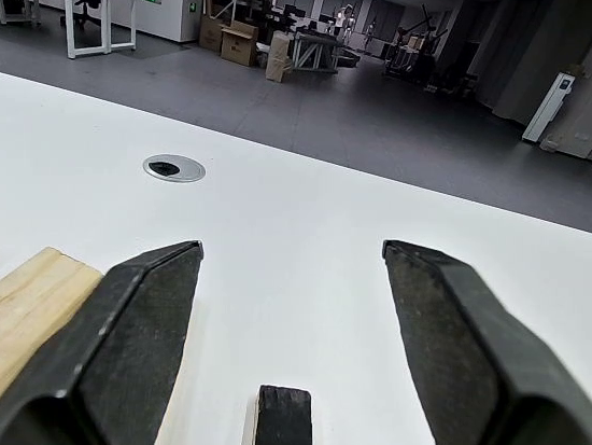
What's farther from the viewpoint: the spot at pixel column 141, row 270 or the outer leg seen at column 9, row 319? outer leg seen at column 9, row 319
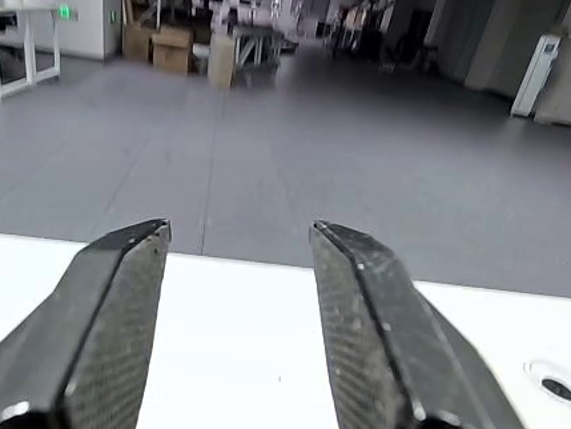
What's farther from the viewpoint: the spot at pixel column 241, row 371 or the spot at pixel column 137, row 391? spot at pixel column 241, row 371
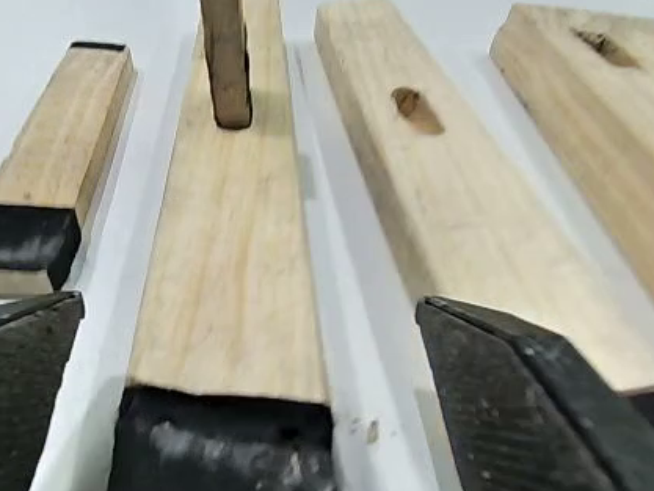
What's farther from the viewpoint: the slotted leg seen at column 231, row 262 or the spot at pixel column 187, row 469? slotted leg seen at column 231, row 262
